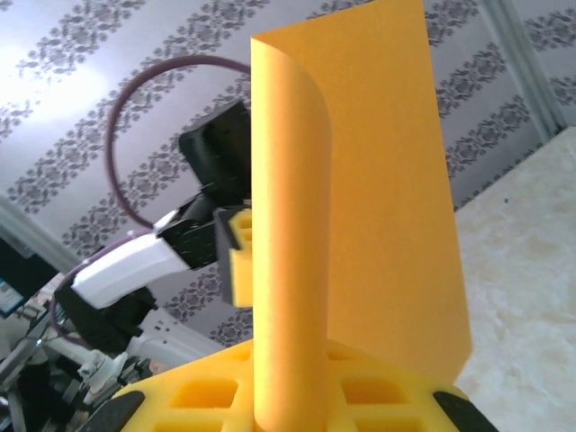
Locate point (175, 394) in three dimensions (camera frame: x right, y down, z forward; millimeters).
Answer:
(-20, 32, 64)

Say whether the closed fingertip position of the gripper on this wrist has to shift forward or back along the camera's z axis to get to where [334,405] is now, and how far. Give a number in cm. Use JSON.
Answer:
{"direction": "back", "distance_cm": 3.4}

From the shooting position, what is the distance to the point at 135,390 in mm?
64

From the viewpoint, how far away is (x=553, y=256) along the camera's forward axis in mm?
550

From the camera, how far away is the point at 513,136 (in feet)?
2.633

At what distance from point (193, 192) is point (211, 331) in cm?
33.9

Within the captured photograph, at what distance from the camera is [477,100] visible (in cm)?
77.2

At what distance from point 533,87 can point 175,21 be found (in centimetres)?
75.2

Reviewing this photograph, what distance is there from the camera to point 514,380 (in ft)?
1.486

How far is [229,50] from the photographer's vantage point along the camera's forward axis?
2.273 feet

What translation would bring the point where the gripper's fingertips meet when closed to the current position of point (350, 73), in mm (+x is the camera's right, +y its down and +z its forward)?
(22, -88, 34)

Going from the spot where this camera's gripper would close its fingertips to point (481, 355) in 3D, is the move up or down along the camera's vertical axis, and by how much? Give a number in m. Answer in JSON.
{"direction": "down", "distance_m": 0.161}

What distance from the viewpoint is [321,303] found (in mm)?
60

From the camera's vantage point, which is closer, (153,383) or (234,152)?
(153,383)

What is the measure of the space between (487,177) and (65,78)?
3.034 feet

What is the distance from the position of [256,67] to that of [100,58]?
0.755m

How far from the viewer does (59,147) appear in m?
0.709

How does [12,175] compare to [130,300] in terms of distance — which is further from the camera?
[12,175]

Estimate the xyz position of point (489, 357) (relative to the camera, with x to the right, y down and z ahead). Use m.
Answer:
(0.284, 0.195, 0.496)

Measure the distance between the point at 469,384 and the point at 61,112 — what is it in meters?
0.849

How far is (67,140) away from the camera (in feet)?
2.319

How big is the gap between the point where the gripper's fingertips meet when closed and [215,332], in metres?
0.812

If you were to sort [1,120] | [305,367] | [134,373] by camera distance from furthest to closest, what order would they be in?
[134,373] → [1,120] → [305,367]

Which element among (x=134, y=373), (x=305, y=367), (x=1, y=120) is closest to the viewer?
(x=305, y=367)

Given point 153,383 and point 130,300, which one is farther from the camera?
point 130,300

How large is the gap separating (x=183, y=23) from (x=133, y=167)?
0.988 ft

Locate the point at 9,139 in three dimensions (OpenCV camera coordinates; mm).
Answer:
(-554, -159, 695)
